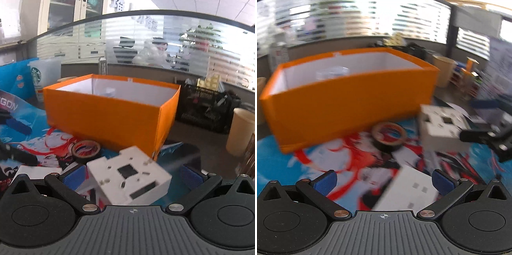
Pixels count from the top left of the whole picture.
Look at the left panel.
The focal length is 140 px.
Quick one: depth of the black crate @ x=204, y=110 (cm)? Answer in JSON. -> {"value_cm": 35.6}
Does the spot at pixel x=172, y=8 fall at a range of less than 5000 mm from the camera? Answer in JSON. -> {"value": true}
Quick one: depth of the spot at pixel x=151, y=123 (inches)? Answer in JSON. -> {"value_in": 8.2}
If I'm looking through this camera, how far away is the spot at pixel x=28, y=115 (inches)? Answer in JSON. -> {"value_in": 16.0}
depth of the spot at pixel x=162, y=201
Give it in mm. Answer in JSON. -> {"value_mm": 176}
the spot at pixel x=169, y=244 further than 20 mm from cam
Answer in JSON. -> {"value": true}
